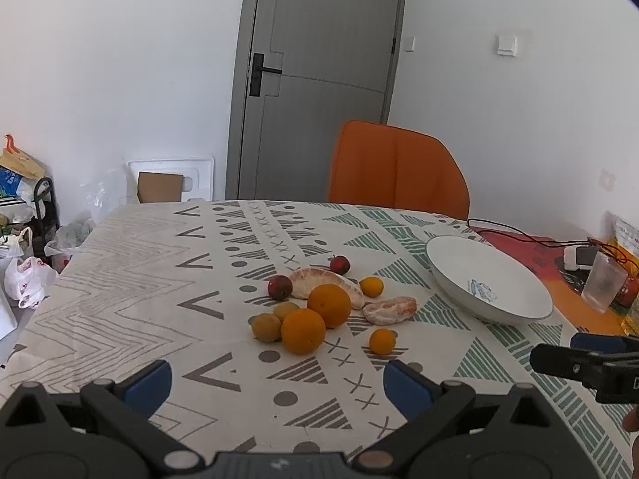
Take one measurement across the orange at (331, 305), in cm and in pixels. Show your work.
Physical span: about 4.2 cm
Edges: (315, 288), (346, 320)
Span in the image = sqrt((346 - 315)^2 + (320 - 288)^2) = 45 px
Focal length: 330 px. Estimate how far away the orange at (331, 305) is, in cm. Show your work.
Depth = focal length * physical span / span in the image = 330 * 4.2 / 45 = 30.8 cm
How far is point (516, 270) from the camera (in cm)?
41.8
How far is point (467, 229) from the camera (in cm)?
58.2
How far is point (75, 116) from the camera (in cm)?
129.4
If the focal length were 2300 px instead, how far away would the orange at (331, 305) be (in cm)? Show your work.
Depth = focal length * physical span / span in the image = 2300 * 4.2 / 45 = 214.7 cm
